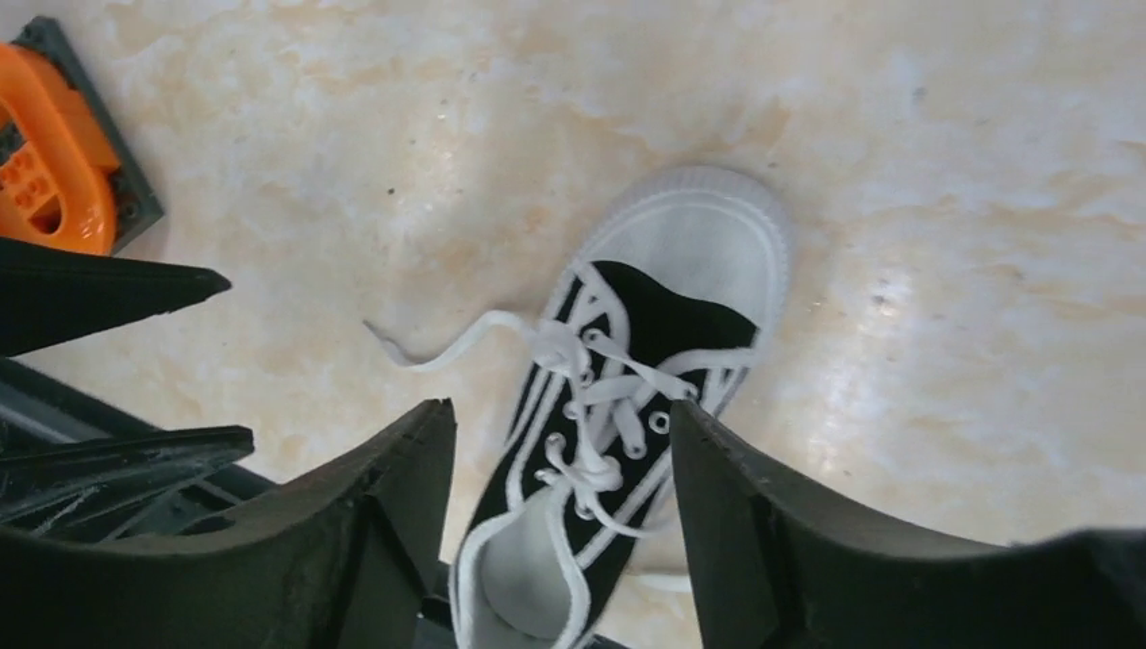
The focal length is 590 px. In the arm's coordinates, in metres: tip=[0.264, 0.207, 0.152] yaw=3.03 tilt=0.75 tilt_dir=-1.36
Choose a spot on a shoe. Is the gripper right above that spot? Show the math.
Shoe: at (650, 331)
Going straight down, the gripper lands at: (625, 344)
Gap right in the image ~ 0.009 m
Gap up in the image ~ 0.005 m
Image right, in the arm's axes = (cos(yaw), sin(yaw)) = (cos(3.03), sin(3.03)) = (-0.994, 0.111)
Image up, in the arm's axes = (-sin(yaw), cos(yaw)) = (-0.111, -0.994)
Move = gap right * image right + gap up * image up = 0.009 * (-0.994, 0.111) + 0.005 * (-0.111, -0.994) = (-0.010, -0.004) m
New position = tip + move = (0.264, 0.207) + (-0.010, -0.004) = (0.254, 0.203) m
Distance to move = sqrt((-0.010)**2 + (-0.004)**2) = 0.011 m
Lined up (within 0.02 m)? 0.011 < 0.02, so yes
